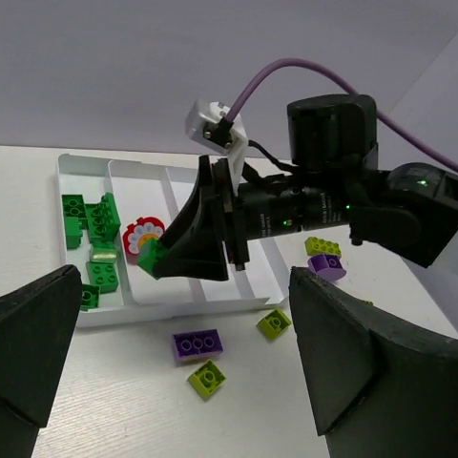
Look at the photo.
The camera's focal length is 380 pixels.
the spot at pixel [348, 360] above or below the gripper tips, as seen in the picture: Below.
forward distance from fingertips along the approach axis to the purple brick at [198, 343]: 4.4 in.
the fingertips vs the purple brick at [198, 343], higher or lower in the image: Higher.
